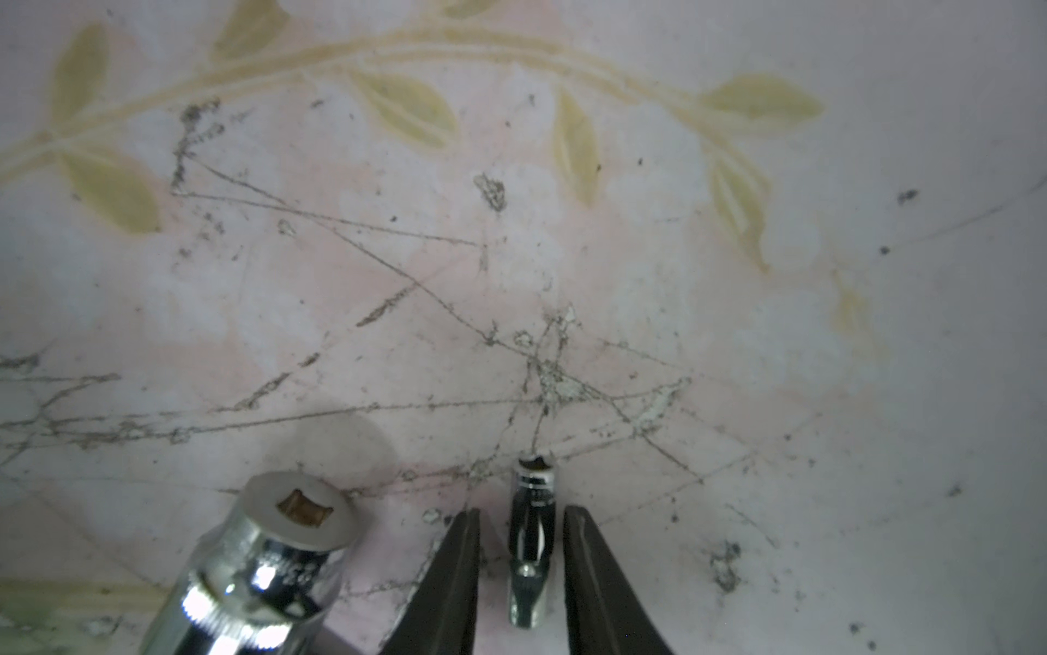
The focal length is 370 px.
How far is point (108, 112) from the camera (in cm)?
9.3
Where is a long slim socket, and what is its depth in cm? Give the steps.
Location: (532, 517)
Opposite edges: (509, 540), (553, 543)
Span in the image = √((553 - 509)² + (543 - 540)²) = 44 px
Real span ≈ 1.1 cm
Distance = focal length · real span / span in the image = 370 · 1.1 / 44 = 9.3 cm
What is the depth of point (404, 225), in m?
0.094
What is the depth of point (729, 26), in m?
0.090
